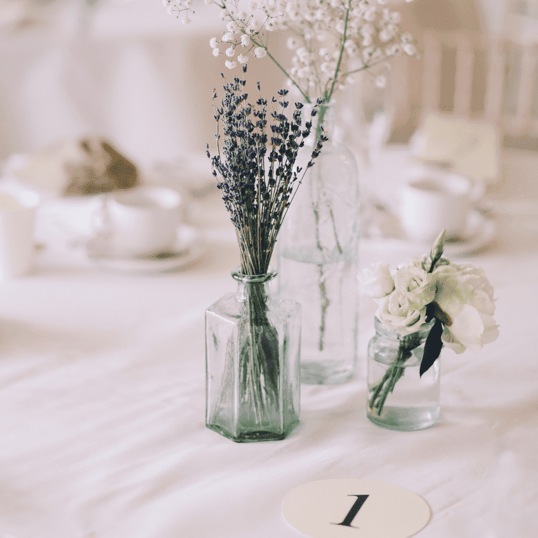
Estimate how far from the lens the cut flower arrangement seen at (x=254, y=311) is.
Around 0.835m
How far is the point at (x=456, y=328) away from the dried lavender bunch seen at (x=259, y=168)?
Around 0.210m
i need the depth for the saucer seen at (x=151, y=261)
Around 1.210m
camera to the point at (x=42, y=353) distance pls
Around 1.002m
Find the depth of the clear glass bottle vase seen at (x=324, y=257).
Around 0.948m
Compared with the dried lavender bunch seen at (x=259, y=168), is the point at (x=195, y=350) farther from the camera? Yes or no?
Yes
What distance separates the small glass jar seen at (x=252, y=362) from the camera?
Around 0.837m
